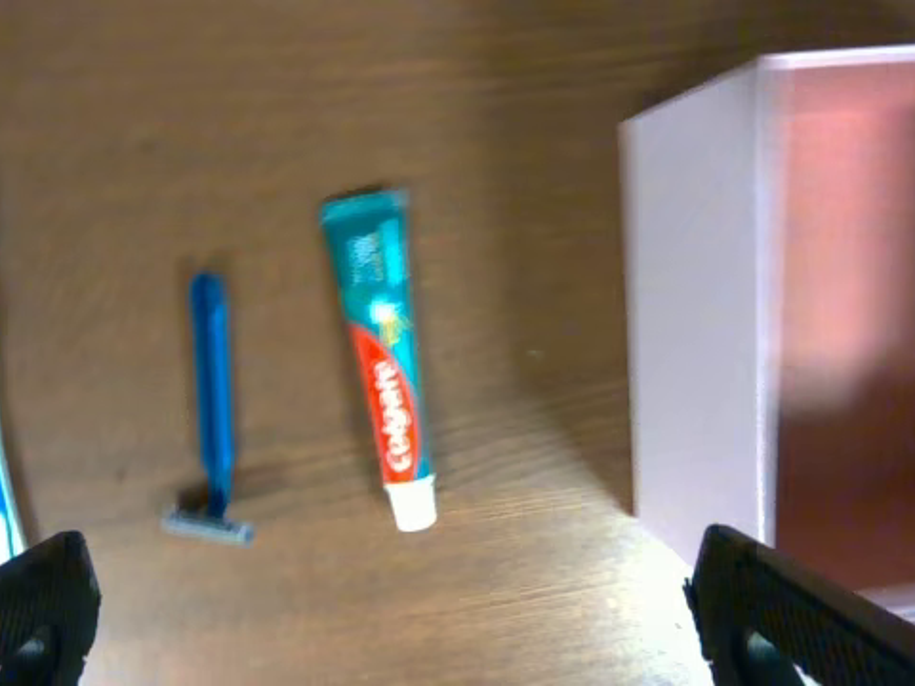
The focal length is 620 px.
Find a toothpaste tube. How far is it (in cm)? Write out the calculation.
Position in the image: (363, 218)
Endpoints: (362, 195), (395, 519)
Size in pixels = √((395 - 362)² + (519 - 195)²) = 326 px
Actual size ≈ 14.2 cm
Distance from the camera = focal length × actual size / size in pixels = 620 × 14.2 / 326 = 27.0 cm
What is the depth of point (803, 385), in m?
0.301
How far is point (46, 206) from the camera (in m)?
0.256
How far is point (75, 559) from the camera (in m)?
0.090
